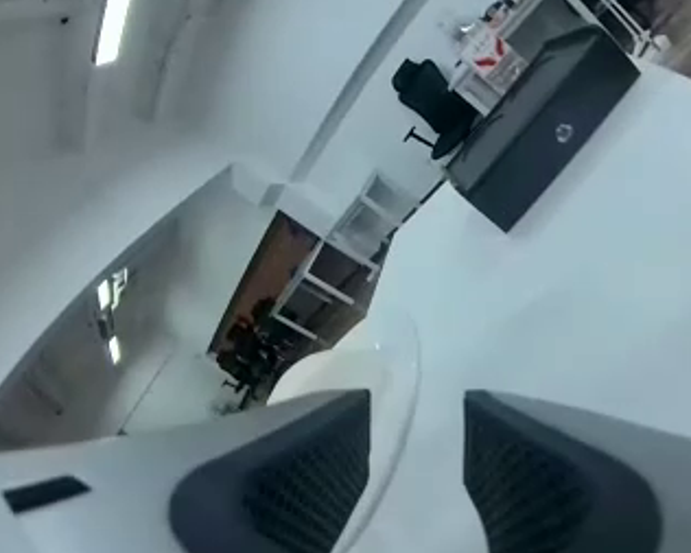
Give me the depth of point (678, 149). Use metres. Answer in a sentence.
It's 0.15 m away.
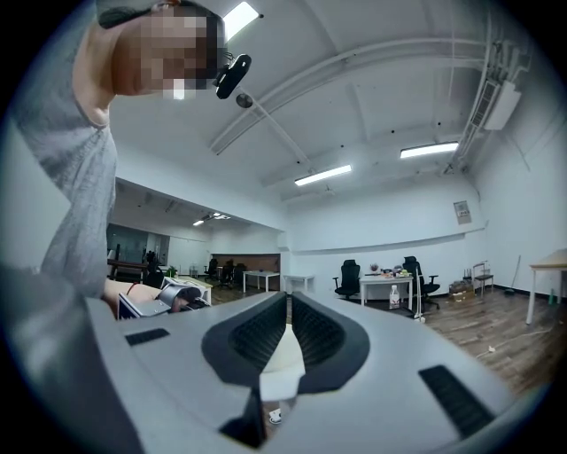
Give me the depth of point (379, 202). Use metres. Answer in a sentence.
It's 2.94 m away.
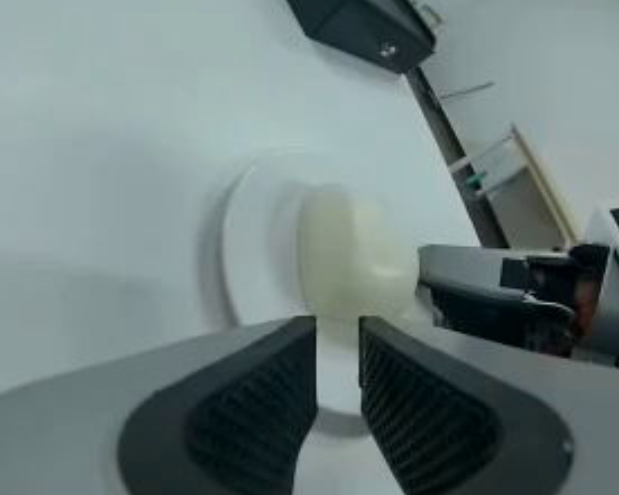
Give me the depth of point (478, 16). Use metres. Answer in a sentence.
It's 2.84 m away.
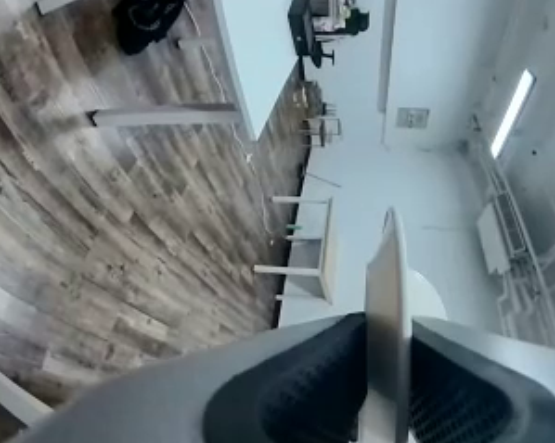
Give me the depth of point (377, 39). Use metres. Answer in a sentence.
It's 3.15 m away.
